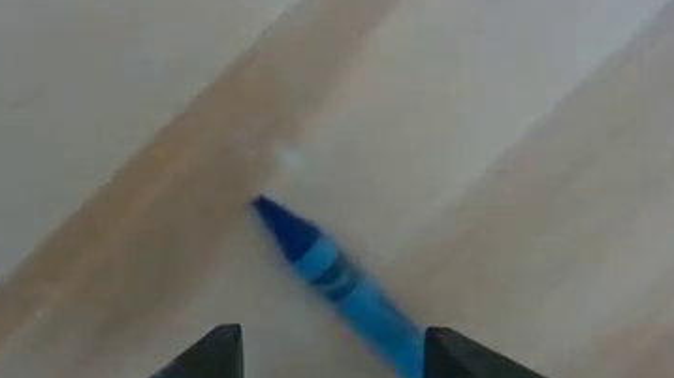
To line the gripper up with the blue crayon at <319, 260>, it should move 0.003 metres left and 0.015 metres up.
Along where the gripper points, the separation between its tips and the blue crayon at <319, 260> is 0.007 metres.
